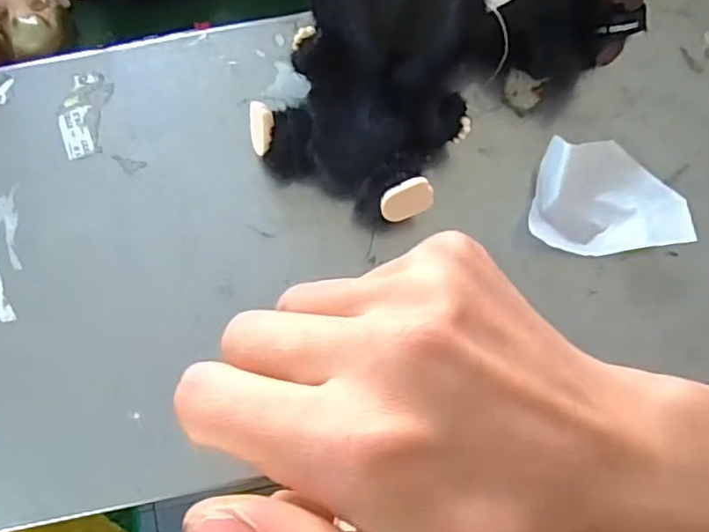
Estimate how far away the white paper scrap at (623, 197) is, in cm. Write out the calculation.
Edges: (528, 214), (691, 213)
True span ≈ 8.3 cm
Apparent span = √((691 − 528)² + (214 − 213)²) = 163 px
Focal length ≈ 610 px
Depth = focal length × true span ÷ apparent span = 610 × 8.3 ÷ 163 = 31.1 cm
